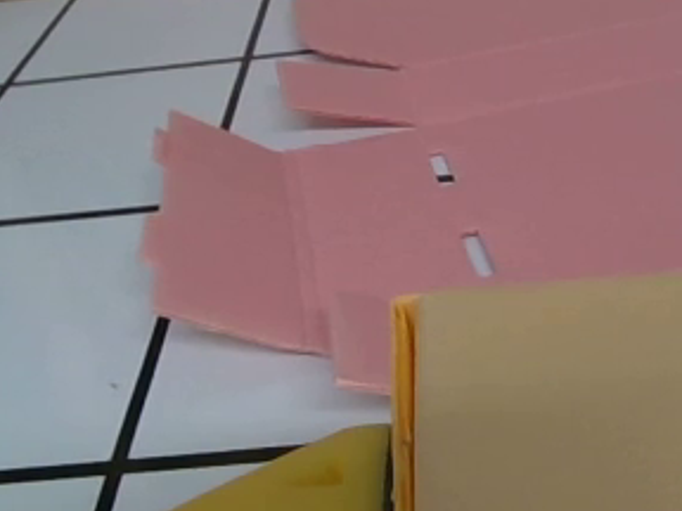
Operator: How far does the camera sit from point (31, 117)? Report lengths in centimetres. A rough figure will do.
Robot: 36
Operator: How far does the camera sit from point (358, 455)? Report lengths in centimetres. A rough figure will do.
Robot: 9
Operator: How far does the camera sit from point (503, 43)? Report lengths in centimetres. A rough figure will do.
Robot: 34
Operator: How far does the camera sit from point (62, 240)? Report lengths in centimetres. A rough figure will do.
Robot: 29
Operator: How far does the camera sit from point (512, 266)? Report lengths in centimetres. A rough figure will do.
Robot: 24
